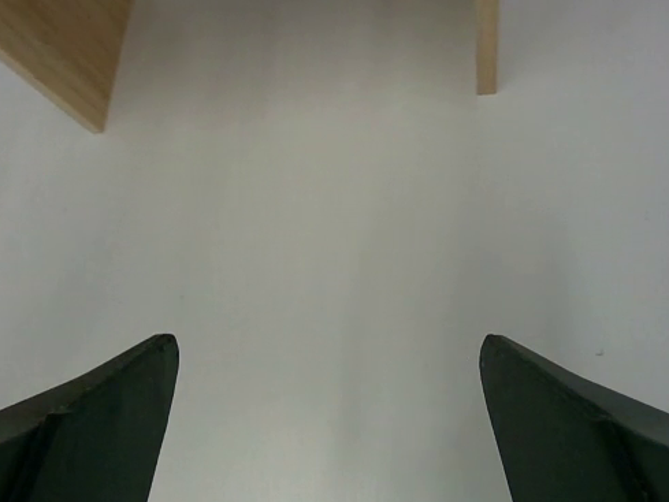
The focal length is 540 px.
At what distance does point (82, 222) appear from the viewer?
0.519 meters

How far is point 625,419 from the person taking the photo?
0.085 m

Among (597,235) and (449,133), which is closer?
(597,235)

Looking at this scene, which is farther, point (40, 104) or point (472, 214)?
point (40, 104)

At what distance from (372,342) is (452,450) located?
96 mm

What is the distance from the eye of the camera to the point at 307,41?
52.4 cm

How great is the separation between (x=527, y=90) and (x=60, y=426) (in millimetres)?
445

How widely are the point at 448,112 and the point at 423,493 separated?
30.2 cm

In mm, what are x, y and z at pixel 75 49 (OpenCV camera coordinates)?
(-247, -192, 518)

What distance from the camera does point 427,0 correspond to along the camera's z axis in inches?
19.86

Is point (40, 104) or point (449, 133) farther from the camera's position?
point (40, 104)

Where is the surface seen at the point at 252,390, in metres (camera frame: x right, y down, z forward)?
(-0.065, 0.111, 0.419)

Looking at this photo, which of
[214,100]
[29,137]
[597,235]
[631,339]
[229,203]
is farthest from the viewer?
[29,137]

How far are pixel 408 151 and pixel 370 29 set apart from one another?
137 millimetres

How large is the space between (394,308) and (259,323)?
0.112 meters

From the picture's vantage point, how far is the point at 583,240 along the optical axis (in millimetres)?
394

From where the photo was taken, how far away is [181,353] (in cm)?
44.5

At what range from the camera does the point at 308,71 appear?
511mm

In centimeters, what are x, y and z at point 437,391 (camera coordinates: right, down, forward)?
(7.4, 10.2, 38.3)

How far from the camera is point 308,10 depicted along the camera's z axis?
1.761 ft

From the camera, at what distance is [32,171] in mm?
560

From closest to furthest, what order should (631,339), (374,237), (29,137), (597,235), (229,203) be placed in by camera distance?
1. (631,339)
2. (597,235)
3. (374,237)
4. (229,203)
5. (29,137)

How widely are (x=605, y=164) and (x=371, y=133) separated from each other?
0.617 feet
